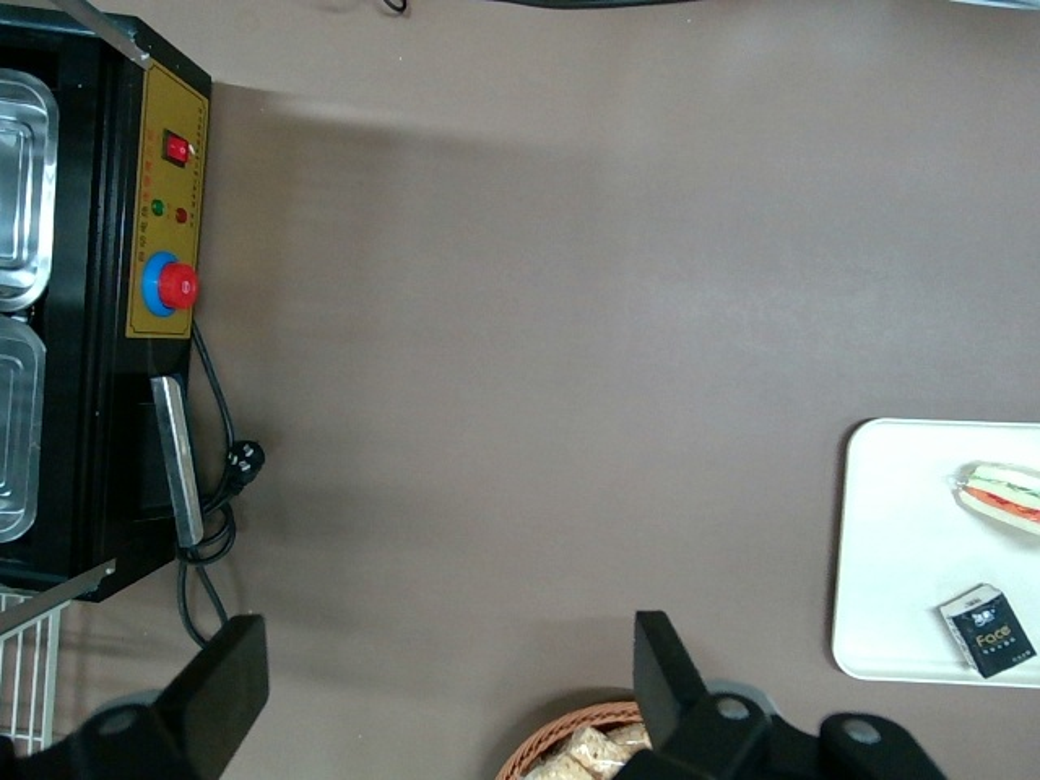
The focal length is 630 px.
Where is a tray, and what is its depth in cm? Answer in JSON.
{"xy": [915, 551], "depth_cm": 59.3}
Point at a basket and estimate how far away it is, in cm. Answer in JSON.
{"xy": [608, 715], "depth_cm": 57.3}
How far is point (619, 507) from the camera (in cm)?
59.8
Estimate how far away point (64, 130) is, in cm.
44.2
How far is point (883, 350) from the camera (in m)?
0.584
